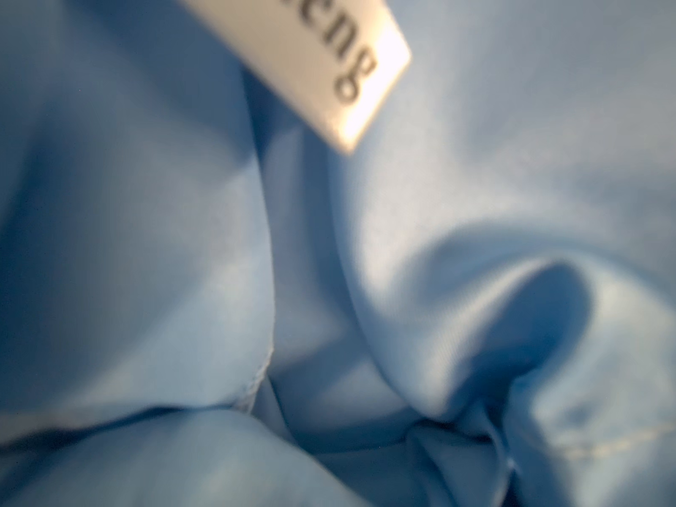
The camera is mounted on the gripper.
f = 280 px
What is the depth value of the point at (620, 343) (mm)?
Maybe 57 mm.
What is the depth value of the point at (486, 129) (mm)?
Approximately 64 mm.
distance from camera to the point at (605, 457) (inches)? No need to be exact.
The point at (605, 457) sits about 2 in away.
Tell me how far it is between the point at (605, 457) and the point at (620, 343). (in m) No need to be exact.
~0.02 m
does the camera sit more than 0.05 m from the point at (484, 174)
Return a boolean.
True
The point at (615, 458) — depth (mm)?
Its depth is about 55 mm.
